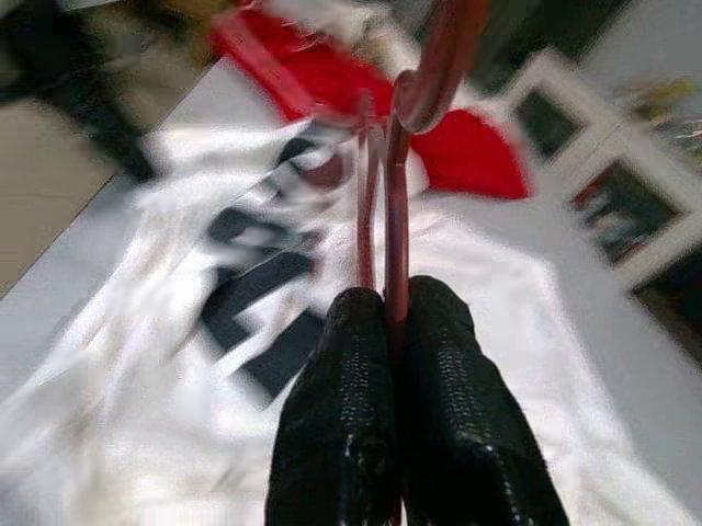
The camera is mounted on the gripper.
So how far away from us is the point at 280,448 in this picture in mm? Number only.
61
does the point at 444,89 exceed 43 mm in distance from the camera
yes
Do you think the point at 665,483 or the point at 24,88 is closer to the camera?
point at 24,88
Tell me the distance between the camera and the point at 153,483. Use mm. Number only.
175
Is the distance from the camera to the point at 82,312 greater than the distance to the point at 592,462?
no
